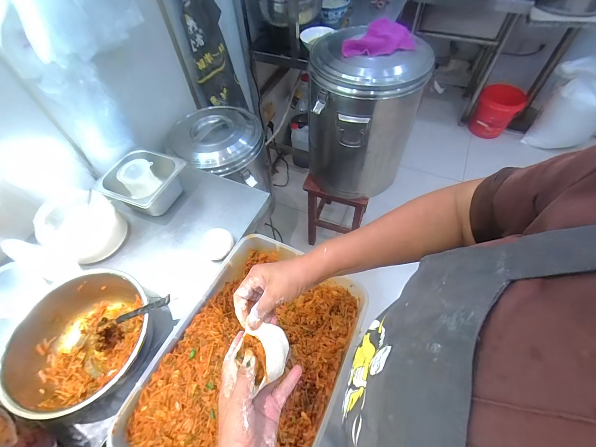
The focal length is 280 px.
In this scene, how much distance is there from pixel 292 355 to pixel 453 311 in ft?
1.106

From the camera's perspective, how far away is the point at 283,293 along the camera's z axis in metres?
0.362

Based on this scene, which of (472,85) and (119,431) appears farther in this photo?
(472,85)

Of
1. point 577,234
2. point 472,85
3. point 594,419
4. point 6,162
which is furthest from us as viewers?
point 472,85

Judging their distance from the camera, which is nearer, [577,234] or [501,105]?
[577,234]

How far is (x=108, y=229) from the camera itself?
2.091ft

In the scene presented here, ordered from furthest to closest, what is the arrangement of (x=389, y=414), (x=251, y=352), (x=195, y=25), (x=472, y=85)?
(x=472, y=85), (x=195, y=25), (x=251, y=352), (x=389, y=414)

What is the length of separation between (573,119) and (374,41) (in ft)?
5.617

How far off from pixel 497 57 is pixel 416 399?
7.861 feet

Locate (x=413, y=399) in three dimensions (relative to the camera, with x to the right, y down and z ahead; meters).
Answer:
(0.081, 0.123, 0.199)

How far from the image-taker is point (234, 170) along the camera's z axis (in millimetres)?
884

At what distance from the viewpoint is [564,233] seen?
17.5 centimetres

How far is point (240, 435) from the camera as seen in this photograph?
285mm

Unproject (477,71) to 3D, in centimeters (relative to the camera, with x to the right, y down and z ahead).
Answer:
(126.0, -106.6, 199.1)

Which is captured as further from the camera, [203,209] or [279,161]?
[279,161]

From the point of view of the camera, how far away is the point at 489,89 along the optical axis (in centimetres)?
173.6

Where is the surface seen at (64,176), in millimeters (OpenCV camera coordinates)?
(-498, -101, 605)

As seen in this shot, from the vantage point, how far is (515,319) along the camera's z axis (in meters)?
0.176

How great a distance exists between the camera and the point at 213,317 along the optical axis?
1.717 feet

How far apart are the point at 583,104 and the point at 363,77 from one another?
1.741m

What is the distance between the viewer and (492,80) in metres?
2.093

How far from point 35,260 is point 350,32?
3.264 feet

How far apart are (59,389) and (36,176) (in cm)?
41.6
